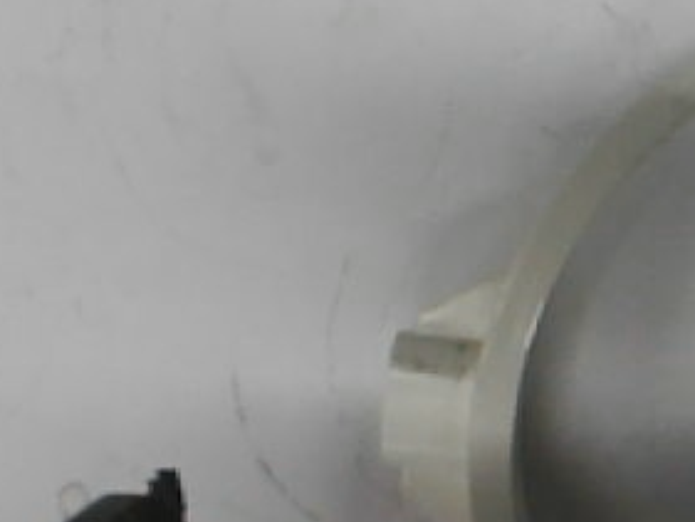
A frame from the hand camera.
* **the spot at pixel <505, 327> camera distance (cm):** 17
* **the spot at pixel <664, 397> distance to camera (cm):** 17
* **depth to the spot at pixel <466, 28> (cm):** 17
* **range to the spot at pixel <238, 320> (cm):** 18
